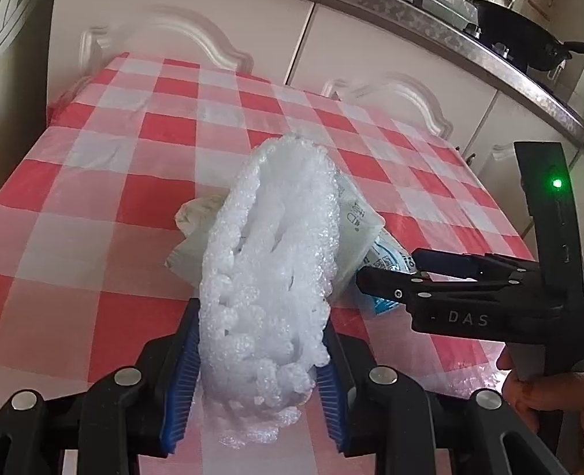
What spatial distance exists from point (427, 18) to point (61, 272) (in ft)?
1.930

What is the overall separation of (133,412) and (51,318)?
12.9 centimetres

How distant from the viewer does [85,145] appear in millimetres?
264

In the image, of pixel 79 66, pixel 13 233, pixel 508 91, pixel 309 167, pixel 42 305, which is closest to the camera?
pixel 309 167

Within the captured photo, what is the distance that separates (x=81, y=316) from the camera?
16.4 cm

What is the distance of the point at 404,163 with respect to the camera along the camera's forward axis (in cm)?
46.4

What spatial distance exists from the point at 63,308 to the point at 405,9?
573 mm

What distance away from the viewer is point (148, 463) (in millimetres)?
127

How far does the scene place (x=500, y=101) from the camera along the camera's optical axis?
0.610 metres

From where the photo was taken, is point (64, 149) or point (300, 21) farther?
point (300, 21)

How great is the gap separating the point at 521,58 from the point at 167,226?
0.982m

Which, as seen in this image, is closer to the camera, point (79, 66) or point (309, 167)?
point (309, 167)

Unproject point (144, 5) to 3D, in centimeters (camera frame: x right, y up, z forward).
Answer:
(-21.2, 34.3, 41.0)

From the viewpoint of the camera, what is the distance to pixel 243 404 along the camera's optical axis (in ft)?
0.315

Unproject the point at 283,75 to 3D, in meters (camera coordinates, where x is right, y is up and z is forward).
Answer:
(-0.009, 0.260, 0.531)

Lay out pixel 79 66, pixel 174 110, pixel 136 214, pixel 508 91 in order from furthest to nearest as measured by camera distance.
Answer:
pixel 508 91 → pixel 79 66 → pixel 174 110 → pixel 136 214

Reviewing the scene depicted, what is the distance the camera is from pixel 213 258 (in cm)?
9.8

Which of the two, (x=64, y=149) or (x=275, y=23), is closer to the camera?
(x=64, y=149)

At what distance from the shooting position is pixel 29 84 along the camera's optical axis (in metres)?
0.505

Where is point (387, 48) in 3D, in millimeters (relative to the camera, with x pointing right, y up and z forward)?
(166, 311, 518)

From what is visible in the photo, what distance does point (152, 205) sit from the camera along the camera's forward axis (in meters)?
0.243

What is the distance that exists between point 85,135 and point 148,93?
0.125 m

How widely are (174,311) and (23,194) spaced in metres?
0.146
